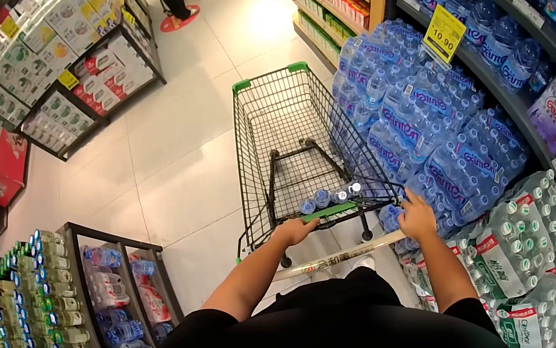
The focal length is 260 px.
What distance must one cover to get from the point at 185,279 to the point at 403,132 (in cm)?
160.8

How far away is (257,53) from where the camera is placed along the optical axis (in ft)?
7.739

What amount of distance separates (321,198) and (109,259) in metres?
1.151

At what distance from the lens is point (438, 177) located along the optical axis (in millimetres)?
774

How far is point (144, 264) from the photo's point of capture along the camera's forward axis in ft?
4.658

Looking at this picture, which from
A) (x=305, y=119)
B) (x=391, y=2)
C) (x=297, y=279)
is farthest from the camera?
(x=297, y=279)

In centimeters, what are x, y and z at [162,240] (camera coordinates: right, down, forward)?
(-84.6, 49.2, 171.5)

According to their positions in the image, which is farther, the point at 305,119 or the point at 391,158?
the point at 305,119

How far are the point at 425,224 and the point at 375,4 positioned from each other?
982mm

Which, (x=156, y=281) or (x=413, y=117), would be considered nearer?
(x=413, y=117)

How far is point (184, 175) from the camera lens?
1.924 metres

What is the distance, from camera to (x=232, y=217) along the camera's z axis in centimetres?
174.3

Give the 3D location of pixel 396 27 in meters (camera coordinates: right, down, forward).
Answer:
(0.529, -0.645, 0.919)

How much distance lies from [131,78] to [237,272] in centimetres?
245.5

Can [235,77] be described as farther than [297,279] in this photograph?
Yes

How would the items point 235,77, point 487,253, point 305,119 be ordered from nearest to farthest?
point 487,253 < point 305,119 < point 235,77

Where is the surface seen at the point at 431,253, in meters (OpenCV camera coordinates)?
(0.326, 0.169, 0.456)

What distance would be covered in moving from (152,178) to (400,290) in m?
2.047

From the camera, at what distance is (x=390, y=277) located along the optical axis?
134.1cm

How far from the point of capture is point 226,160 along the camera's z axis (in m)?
1.928

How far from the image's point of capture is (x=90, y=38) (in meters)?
1.496

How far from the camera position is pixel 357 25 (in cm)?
123.1

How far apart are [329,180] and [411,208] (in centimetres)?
65.6
